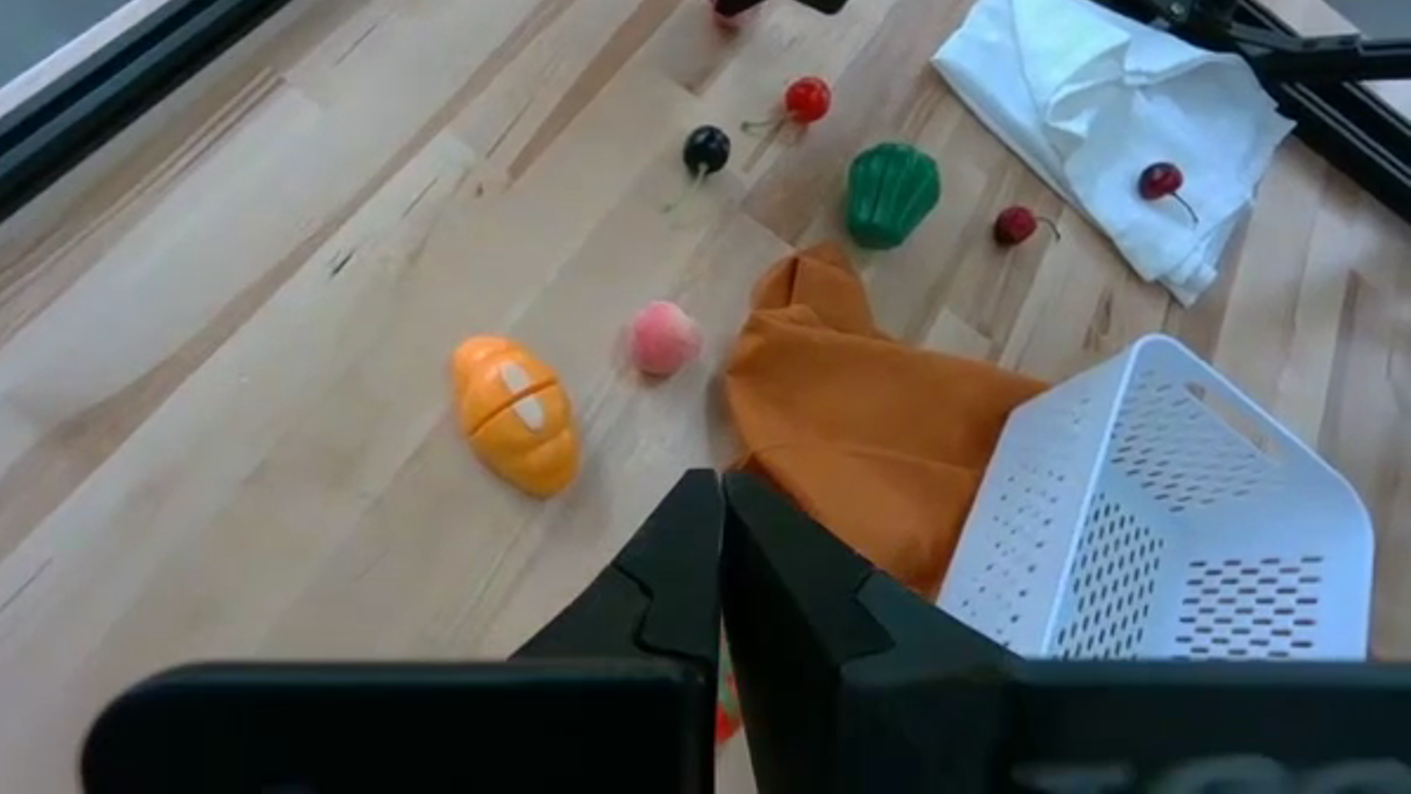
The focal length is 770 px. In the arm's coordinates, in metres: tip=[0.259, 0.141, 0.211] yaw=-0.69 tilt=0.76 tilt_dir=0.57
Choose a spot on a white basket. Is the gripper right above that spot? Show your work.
White basket: at (1167, 538)
Spot straight below the gripper: (532, 614)
Offset right in the picture ≈ 0.343 m
Offset up in the picture ≈ 0.046 m
Picture right, in the arm's axes = (cos(yaw), sin(yaw)) = (cos(-0.69), sin(-0.69)) = (0.771, -0.637)
Picture up, in the arm's axes = (-sin(yaw), cos(yaw)) = (0.637, 0.771)
Move = offset right * picture right + offset up * picture up = 0.343 * (0.771, -0.637) + 0.046 * (0.637, 0.771) = (0.294, -0.183) m
Target = tip + move = (0.259, 0.141) + (0.294, -0.183) = (0.553, -0.042) m
Length of the move = sqrt(0.294^2 + (-0.183)^2) = 0.346 m
Lined up (within 0.02 m)? 0.346 >= 0.02, so no
